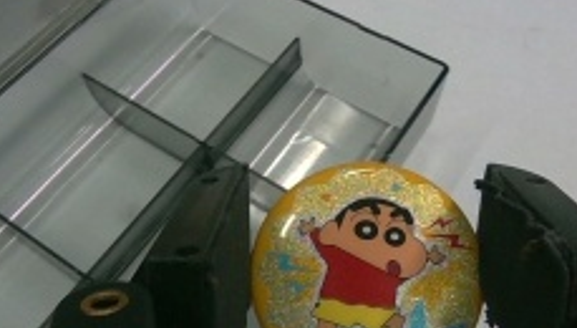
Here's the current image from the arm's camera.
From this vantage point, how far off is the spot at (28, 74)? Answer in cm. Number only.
19.4

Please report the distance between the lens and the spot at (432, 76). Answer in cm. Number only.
18.9

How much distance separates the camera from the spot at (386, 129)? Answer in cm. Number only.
22.3

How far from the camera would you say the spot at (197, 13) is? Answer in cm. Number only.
24.9

